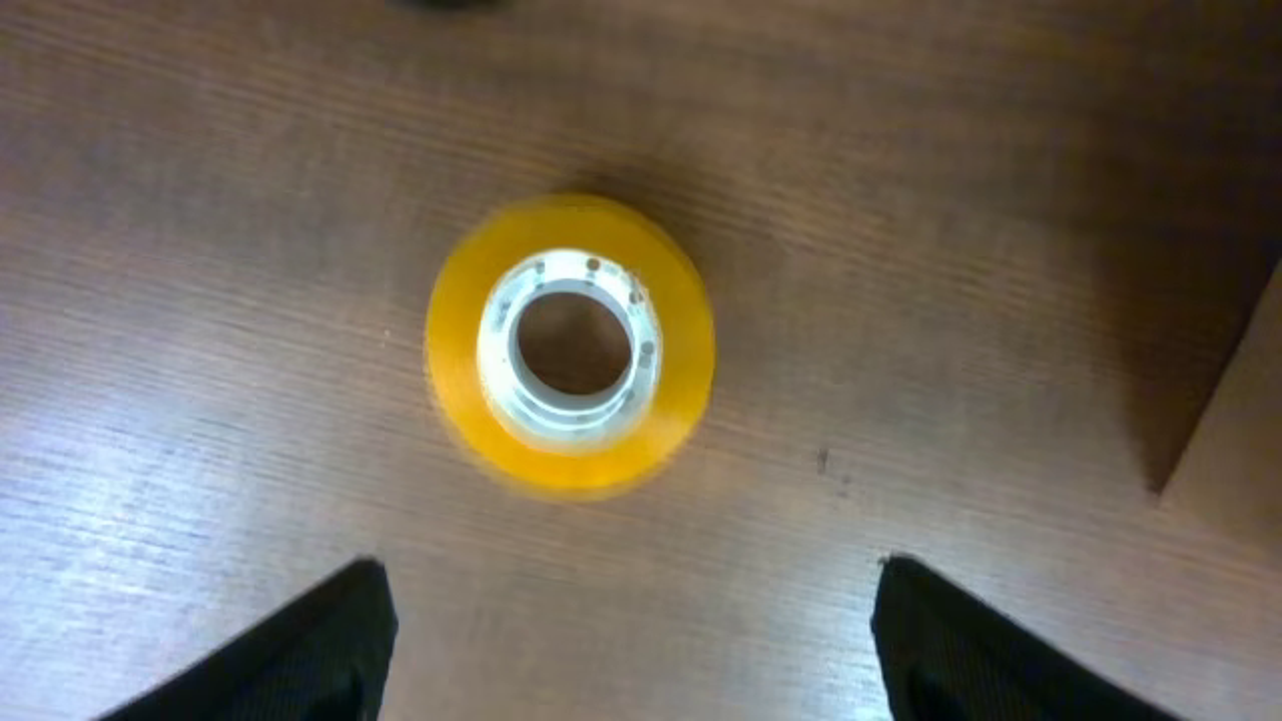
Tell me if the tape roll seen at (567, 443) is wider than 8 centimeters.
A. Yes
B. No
B.
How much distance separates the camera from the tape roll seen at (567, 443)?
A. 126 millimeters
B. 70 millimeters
A.
